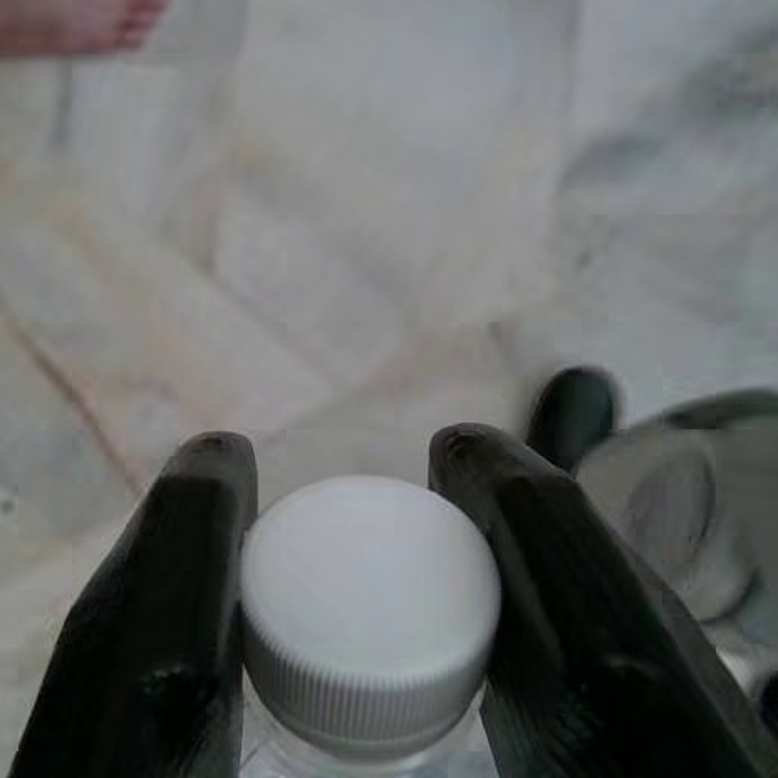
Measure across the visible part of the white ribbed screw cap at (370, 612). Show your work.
Physical size ≈ 3.1 cm
Endpoints: (370, 477), (370, 767)
Size in pixels = 767 - 477 = 290 px
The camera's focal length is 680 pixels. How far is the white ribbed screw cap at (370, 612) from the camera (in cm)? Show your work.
Depth = focal length * physical size / size in pixels = 680 * 3.1 / 290 = 7.3 cm
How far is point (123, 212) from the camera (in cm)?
73.8
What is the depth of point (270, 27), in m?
0.707
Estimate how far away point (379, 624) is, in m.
0.066
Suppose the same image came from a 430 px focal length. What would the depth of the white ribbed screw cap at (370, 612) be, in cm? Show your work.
Depth = focal length * physical size / size in pixels = 430 * 3.1 / 290 = 4.6 cm
